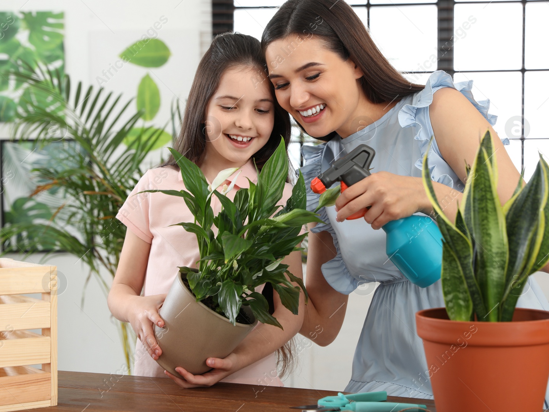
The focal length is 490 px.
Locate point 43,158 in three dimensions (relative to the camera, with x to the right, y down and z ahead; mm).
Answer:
(-1186, -241, 2539)

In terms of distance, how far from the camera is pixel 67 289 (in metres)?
2.55

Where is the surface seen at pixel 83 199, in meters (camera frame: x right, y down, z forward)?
(-0.78, -0.03, 2.02)

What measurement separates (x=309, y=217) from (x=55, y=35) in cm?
245

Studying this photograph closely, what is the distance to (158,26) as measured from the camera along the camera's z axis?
97.4 inches

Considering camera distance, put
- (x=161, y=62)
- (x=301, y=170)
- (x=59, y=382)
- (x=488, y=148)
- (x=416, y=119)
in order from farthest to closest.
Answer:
(x=161, y=62) → (x=301, y=170) → (x=416, y=119) → (x=59, y=382) → (x=488, y=148)

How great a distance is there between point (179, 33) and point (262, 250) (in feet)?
7.02

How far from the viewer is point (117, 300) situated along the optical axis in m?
0.86

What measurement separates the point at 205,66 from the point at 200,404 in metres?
0.68

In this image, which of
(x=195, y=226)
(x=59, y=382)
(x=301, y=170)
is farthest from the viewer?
(x=301, y=170)

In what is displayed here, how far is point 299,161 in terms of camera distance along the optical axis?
246 centimetres

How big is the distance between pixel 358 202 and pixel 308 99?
348mm

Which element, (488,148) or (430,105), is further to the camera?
(430,105)

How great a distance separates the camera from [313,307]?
1.06 meters

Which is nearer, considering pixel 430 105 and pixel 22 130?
pixel 430 105

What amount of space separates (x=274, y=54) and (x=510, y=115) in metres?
1.87

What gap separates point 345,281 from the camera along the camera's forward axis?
99 cm

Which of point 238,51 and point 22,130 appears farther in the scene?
point 22,130

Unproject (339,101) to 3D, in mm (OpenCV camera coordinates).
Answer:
(121, -195, 912)

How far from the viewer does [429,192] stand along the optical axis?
0.46 metres

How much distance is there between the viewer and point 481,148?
46 centimetres

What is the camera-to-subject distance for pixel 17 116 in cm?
231

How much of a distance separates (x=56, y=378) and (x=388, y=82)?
0.75 metres
